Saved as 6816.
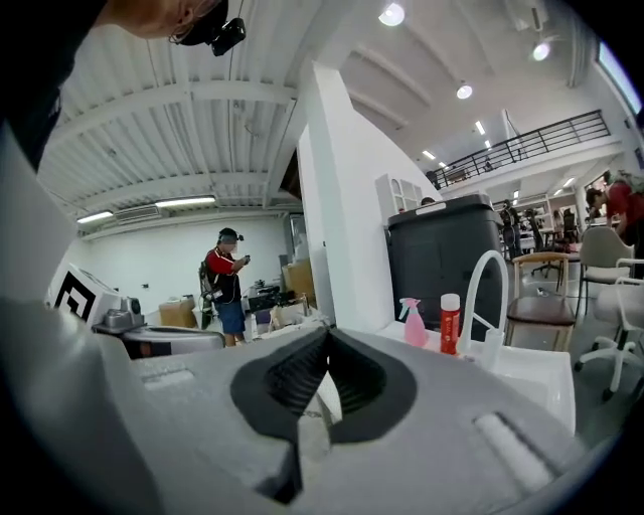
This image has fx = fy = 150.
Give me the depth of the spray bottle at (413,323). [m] Around 0.50 m
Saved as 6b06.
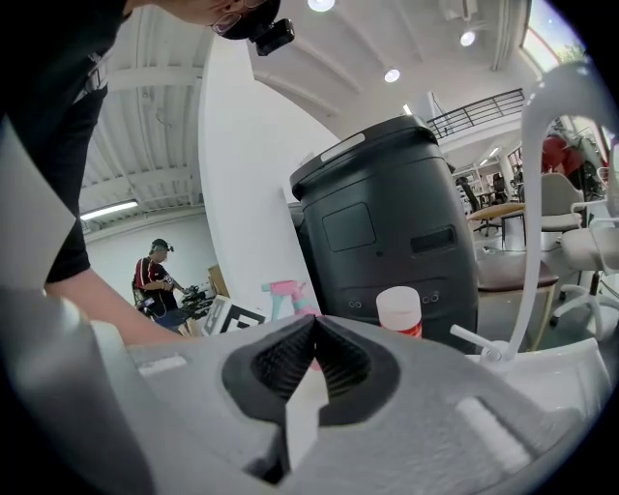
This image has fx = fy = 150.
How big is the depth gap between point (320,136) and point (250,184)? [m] Around 1.82 m
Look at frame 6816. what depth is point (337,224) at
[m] Around 0.70 m
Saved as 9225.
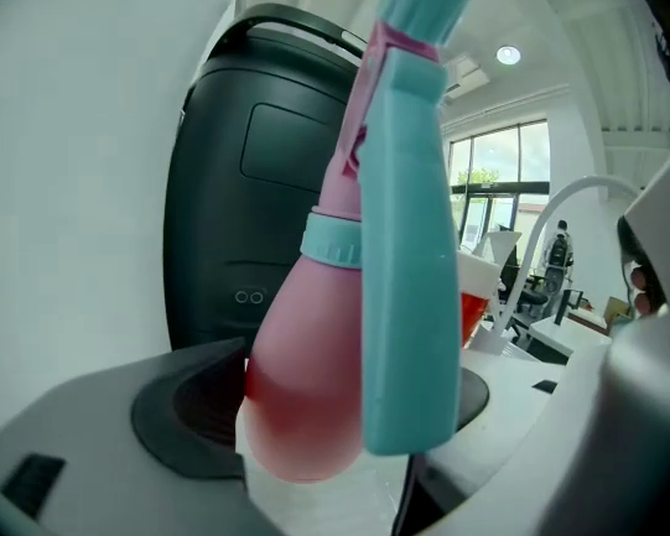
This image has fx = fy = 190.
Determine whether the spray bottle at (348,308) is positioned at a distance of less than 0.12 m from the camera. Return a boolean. True
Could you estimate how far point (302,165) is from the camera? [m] Around 0.27 m
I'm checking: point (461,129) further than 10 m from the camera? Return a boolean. False
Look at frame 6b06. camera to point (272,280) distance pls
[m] Around 0.42 m
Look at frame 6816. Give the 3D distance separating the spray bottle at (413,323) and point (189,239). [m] Around 4.31 m
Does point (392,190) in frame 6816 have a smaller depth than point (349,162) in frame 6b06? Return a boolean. False
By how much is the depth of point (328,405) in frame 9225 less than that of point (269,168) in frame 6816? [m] 2.18 m
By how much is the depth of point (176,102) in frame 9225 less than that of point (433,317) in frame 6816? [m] 0.50 m
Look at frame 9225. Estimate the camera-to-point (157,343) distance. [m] Around 0.18 m
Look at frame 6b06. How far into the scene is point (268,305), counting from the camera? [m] Around 0.40 m
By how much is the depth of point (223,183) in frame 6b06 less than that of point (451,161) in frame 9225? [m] 5.40 m
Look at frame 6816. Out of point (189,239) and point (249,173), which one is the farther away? Point (189,239)
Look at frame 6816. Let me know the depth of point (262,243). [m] Around 3.65 m
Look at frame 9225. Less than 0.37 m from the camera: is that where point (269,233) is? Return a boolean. True
